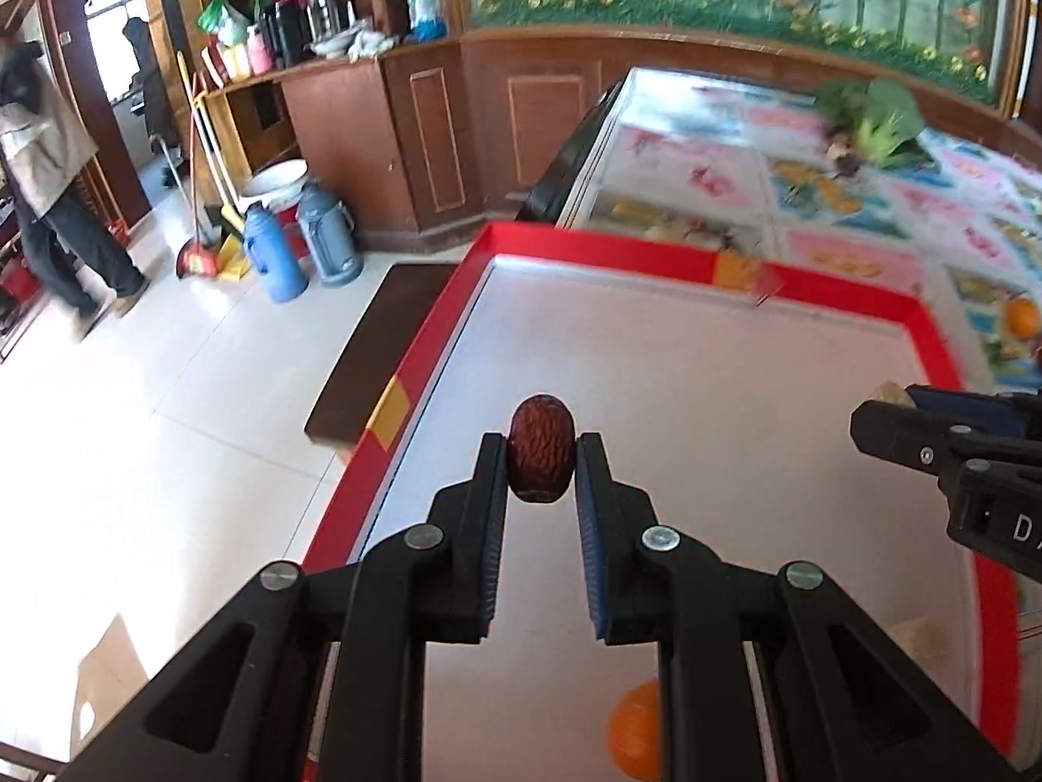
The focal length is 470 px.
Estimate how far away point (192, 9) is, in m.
1.062
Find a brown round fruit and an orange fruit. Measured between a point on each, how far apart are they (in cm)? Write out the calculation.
Brown round fruit: pixel (544, 432), depth ~ 10.4 cm
Orange fruit: pixel (634, 730), depth ~ 8.3 cm
Difference in the image plane ~ 7.9 cm
Depth difference = 10.4 - 8.3 = 2.1 cm
Straight-line distance = sqrt(difference in the image plane**2 + depth difference**2) = sqrt(7.9**2 + 2.1**2) = 8.2 cm
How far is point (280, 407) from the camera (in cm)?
115.6
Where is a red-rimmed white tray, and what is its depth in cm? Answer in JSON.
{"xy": [719, 400], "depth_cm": 19.0}
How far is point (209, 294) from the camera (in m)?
1.563
